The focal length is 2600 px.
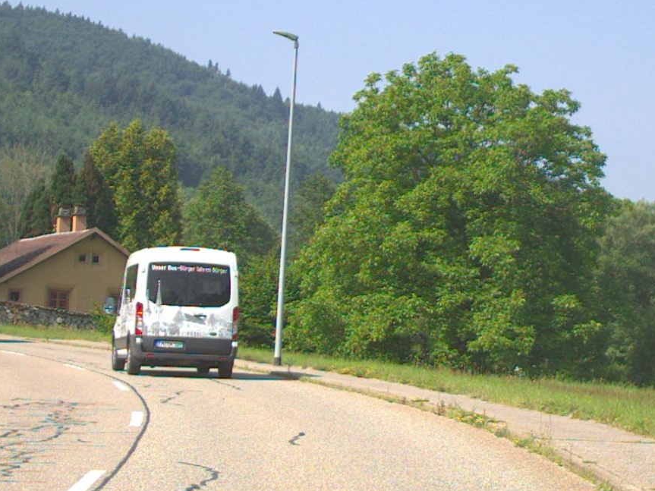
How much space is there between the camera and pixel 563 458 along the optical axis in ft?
75.7

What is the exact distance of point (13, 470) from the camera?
2087 centimetres

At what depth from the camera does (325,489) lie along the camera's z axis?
19.3 meters

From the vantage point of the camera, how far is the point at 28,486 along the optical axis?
19.1 meters
